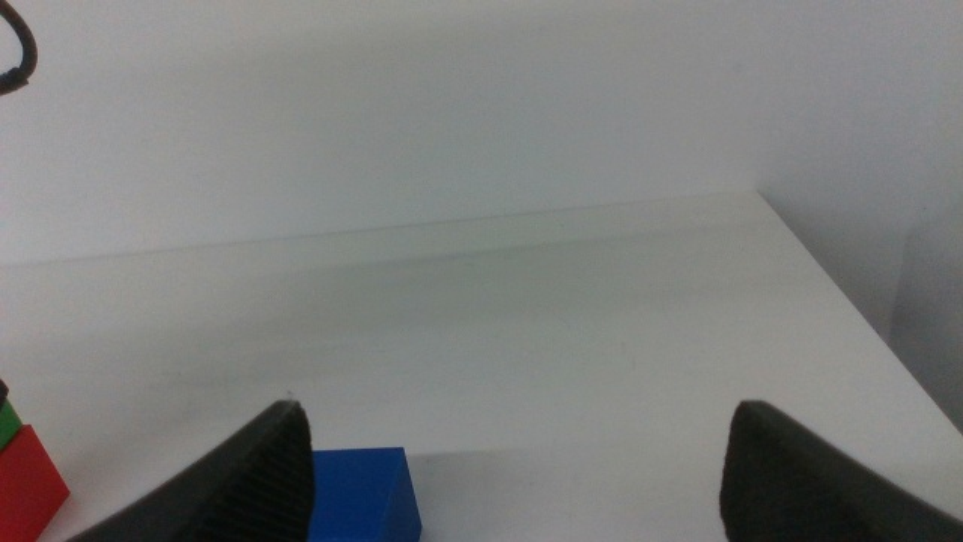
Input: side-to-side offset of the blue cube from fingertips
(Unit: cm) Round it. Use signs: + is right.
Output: -5
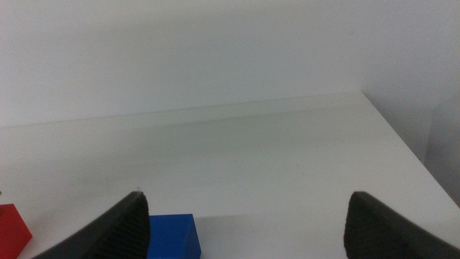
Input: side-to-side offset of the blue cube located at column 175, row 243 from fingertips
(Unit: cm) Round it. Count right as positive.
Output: -5
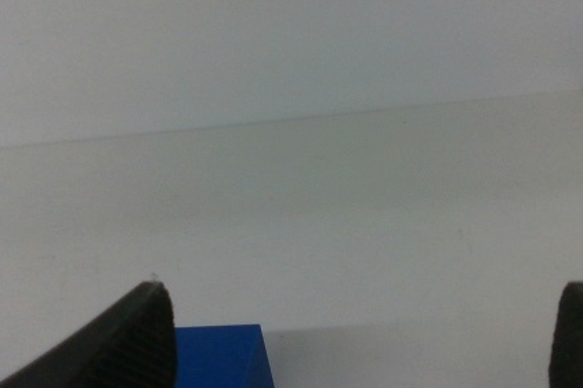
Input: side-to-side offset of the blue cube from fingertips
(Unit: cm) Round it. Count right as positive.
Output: -5
